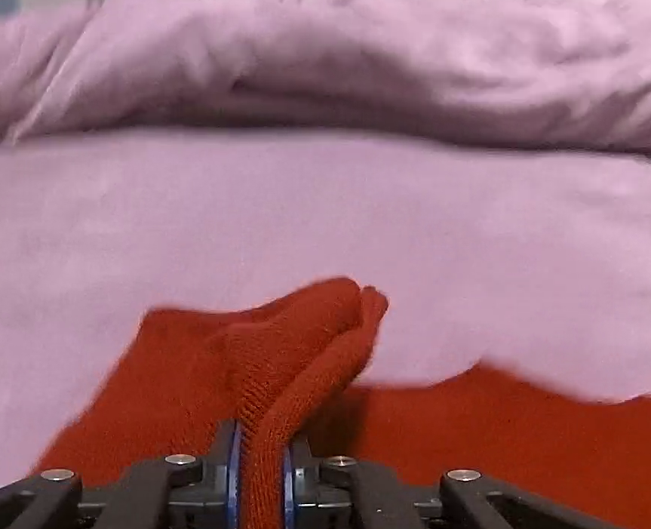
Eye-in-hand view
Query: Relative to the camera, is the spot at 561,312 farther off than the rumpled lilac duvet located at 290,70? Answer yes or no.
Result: no
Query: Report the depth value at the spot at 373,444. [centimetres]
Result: Its depth is about 22.6 centimetres.
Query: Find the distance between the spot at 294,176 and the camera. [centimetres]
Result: It's roughly 55.2 centimetres from the lens.
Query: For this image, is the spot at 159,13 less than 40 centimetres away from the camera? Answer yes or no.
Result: no
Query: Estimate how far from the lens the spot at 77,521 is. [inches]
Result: Maybe 3.0 inches.
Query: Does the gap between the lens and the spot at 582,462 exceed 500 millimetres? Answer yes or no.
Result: no
